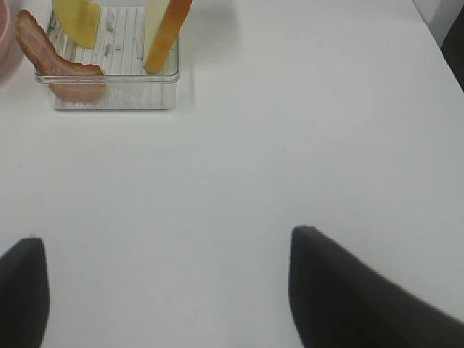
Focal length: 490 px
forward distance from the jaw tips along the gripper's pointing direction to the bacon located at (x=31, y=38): 335 mm.
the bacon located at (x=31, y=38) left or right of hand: Left.
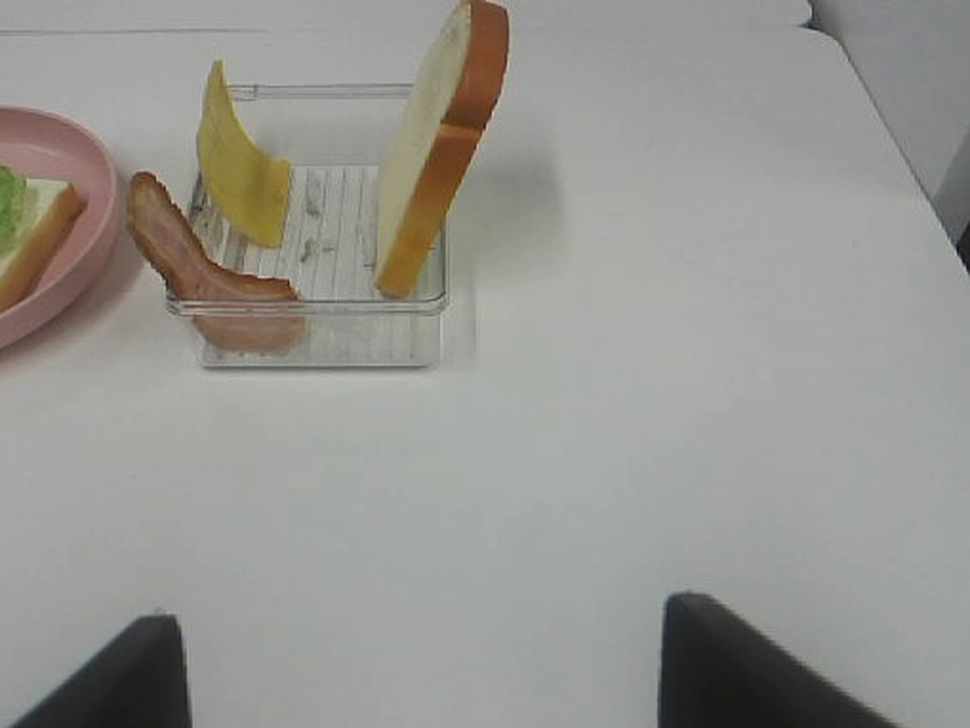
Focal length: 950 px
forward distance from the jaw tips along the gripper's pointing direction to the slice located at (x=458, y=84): 325 mm.
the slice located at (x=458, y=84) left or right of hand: Right.
